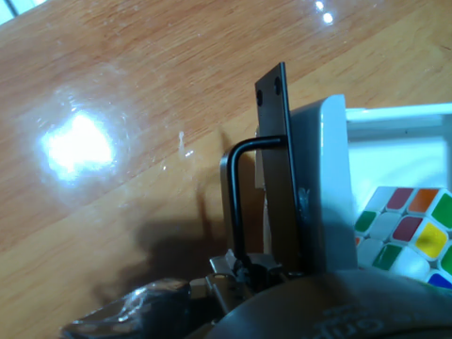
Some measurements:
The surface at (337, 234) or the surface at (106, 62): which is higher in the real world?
The surface at (337, 234)
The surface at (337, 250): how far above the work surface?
219 millimeters
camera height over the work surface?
367 millimeters
